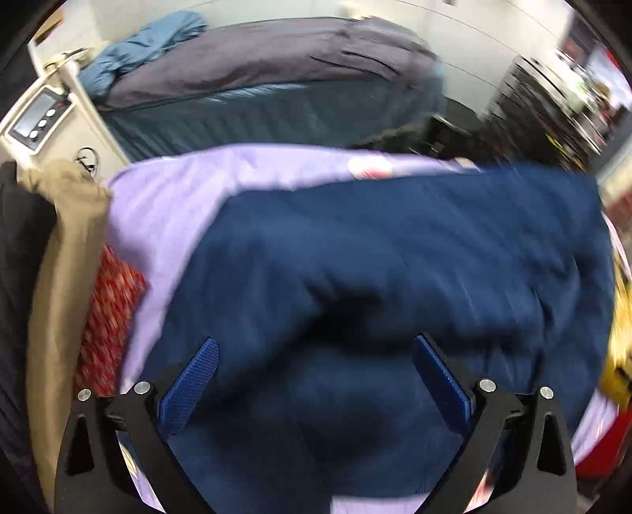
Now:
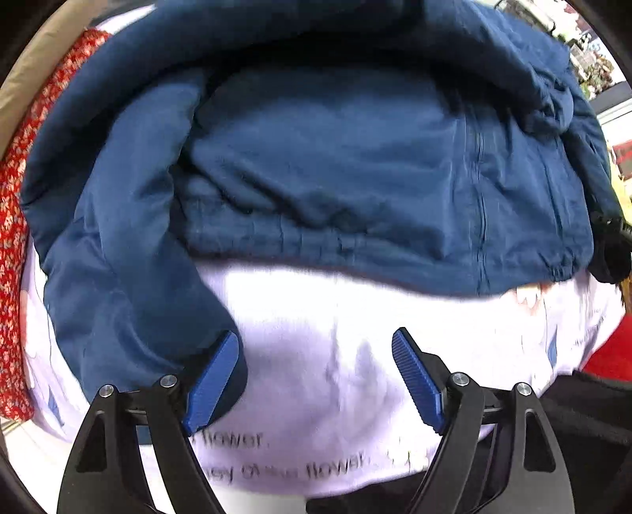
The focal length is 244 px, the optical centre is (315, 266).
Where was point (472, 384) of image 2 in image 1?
on the gripper
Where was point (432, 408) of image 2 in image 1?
on the gripper
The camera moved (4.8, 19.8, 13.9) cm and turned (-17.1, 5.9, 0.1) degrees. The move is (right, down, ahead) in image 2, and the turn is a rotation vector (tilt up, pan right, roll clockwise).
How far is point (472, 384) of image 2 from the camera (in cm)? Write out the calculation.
Match in image 1: it moves with the camera, so can't triangulate
Depth by eye ~ 6.5 cm
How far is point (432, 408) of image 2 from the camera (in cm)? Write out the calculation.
Match in image 1: it moves with the camera, so can't triangulate
Depth by eye ~ 6.5 cm
